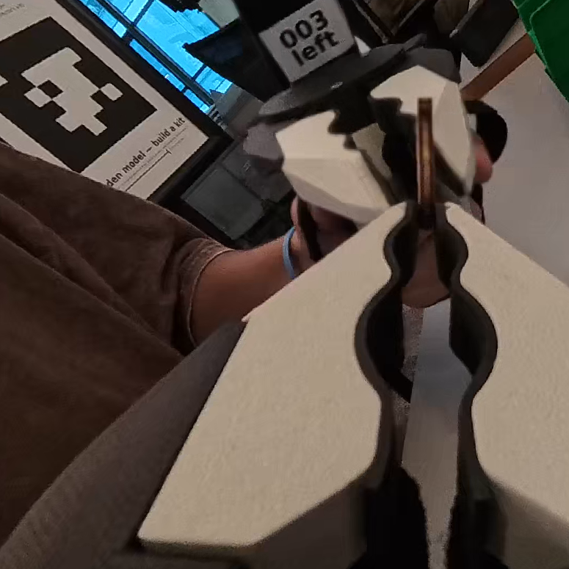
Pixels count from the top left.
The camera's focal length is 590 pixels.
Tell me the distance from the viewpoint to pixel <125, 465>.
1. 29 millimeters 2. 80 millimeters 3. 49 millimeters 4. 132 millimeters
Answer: 2
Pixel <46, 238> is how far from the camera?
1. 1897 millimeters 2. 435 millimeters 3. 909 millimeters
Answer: 2
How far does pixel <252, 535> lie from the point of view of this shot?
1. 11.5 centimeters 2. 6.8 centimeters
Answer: 2
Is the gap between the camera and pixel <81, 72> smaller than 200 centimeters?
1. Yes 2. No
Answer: 1
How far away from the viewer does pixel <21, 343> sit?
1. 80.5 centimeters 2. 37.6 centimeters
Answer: 2
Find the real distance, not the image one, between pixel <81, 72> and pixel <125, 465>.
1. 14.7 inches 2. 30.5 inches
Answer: 2
